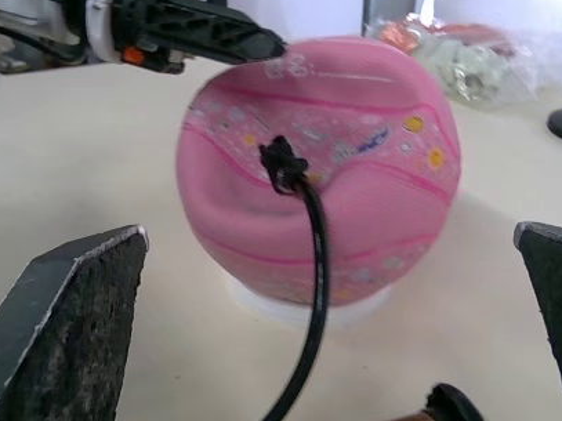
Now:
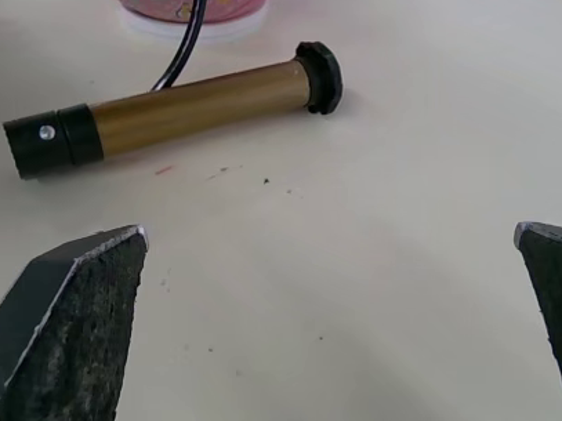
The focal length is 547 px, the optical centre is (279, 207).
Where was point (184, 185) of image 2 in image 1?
out of view
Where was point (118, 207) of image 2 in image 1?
out of view
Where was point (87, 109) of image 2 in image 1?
out of view
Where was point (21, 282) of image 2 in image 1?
on the gripper
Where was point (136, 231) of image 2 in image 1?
on the gripper
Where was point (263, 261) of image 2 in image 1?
out of view
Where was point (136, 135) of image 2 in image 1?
out of view
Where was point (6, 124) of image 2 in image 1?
out of view
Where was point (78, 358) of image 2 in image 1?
on the gripper
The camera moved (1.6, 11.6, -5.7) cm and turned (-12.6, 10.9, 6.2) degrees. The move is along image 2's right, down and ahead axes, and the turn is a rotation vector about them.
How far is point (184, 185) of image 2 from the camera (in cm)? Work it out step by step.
Match in image 1: out of view, so can't triangulate
Depth by eye ≈ 28.2 cm
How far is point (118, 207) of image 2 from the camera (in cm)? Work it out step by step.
Match in image 1: out of view, so can't triangulate
Depth by eye ≈ 26.9 cm
